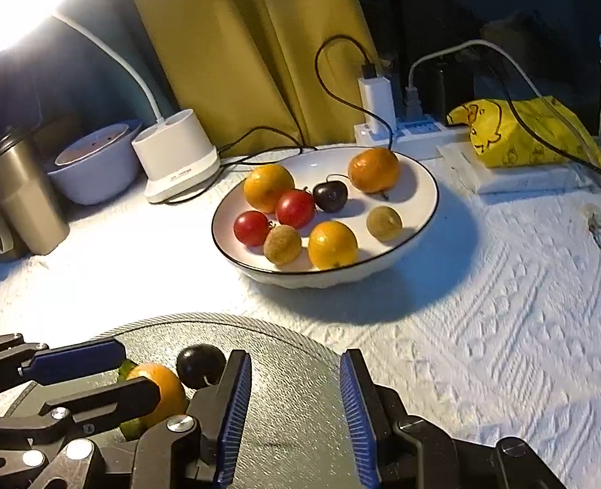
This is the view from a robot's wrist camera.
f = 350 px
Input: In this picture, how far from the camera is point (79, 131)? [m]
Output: 0.474
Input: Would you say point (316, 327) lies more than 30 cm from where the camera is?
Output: nope
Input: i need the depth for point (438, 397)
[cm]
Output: 14.8
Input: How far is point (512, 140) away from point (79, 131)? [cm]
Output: 60.3
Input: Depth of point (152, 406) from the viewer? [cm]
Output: 13.3
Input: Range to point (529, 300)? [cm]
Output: 17.6
